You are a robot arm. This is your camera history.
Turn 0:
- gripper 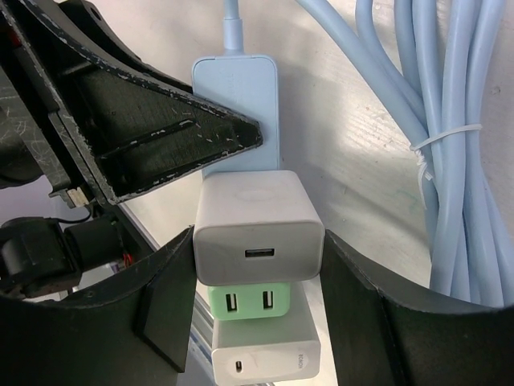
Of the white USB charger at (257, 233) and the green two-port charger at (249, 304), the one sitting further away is the green two-port charger.
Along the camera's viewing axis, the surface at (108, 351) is 6.2cm out.
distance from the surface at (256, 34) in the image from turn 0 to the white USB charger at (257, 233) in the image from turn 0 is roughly 14.4cm
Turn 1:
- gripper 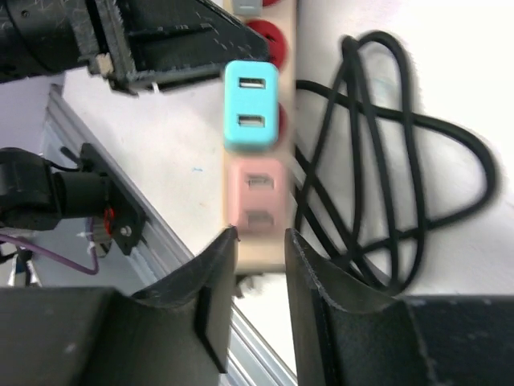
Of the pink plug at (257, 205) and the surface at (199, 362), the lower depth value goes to the surface at (199, 362).
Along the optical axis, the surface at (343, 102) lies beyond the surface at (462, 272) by 4.1cm.
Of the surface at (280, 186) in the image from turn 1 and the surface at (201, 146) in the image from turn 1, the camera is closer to the surface at (280, 186) in the image from turn 1.
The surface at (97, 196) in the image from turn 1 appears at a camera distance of 41.7cm.
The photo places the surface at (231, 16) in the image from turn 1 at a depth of 18.3cm.
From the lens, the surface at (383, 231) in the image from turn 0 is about 18.2cm away.
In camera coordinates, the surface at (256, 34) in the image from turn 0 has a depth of 20.5cm.
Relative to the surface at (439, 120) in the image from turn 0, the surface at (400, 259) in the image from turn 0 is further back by 5.0cm.
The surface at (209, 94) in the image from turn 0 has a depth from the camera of 15.6cm.
